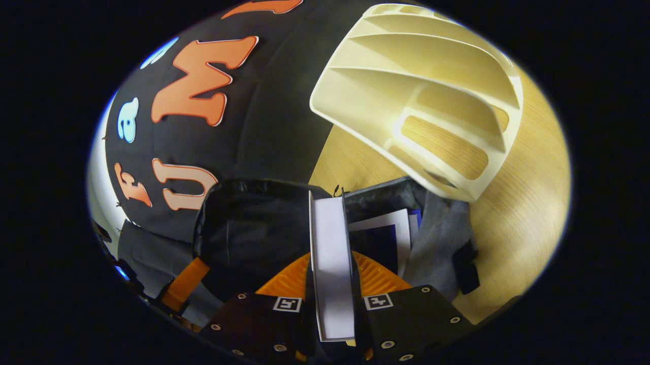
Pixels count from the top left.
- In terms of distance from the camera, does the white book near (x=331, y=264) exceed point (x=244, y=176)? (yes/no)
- no
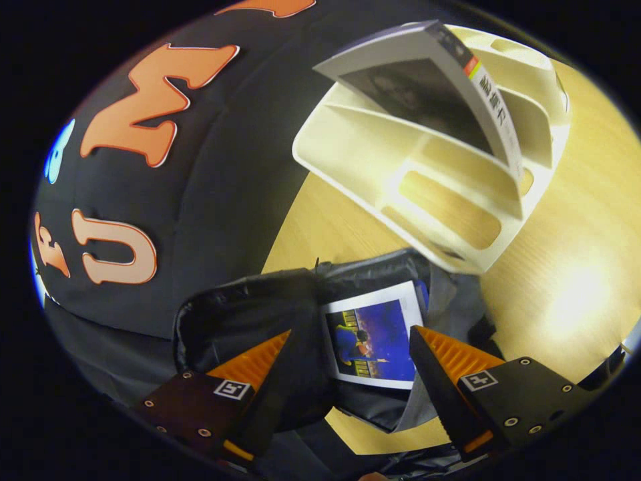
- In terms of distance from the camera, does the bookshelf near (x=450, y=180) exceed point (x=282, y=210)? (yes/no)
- no
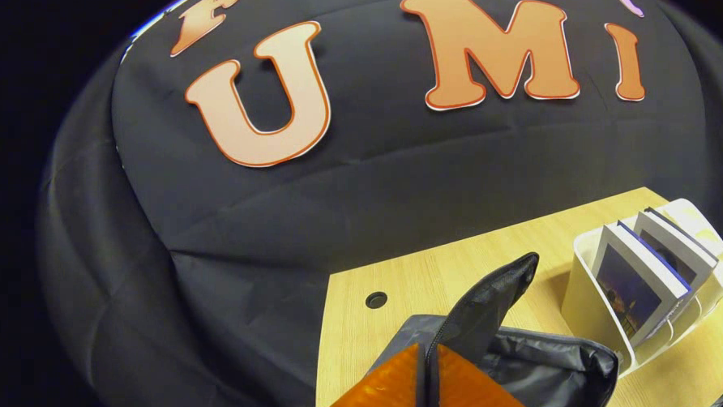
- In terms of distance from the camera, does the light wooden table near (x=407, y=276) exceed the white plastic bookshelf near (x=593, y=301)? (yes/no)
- yes
